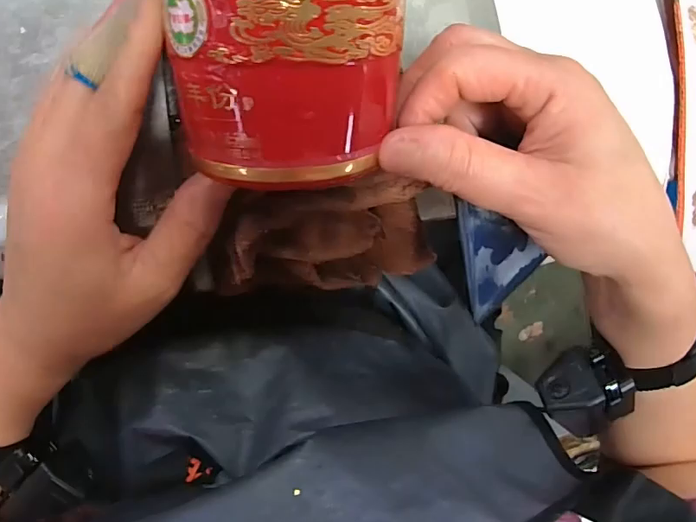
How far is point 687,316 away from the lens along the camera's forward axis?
0.677 feet

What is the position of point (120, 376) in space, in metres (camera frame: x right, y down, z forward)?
(-0.123, 0.066, 0.270)

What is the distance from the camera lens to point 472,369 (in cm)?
37.6

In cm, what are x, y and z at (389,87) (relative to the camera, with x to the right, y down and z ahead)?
(1.5, -5.9, 17.6)

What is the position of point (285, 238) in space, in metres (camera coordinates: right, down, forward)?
(-0.026, -0.009, 0.225)

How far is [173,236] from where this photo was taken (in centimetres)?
19.4

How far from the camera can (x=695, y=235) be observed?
13.62 inches

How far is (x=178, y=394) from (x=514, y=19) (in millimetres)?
278

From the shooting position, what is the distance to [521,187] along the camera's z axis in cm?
17.6

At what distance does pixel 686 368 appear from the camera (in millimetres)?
229

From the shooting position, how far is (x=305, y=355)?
284mm

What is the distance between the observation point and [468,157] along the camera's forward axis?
0.177m

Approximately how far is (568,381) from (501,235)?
0.290ft

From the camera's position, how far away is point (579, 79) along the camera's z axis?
0.546 feet
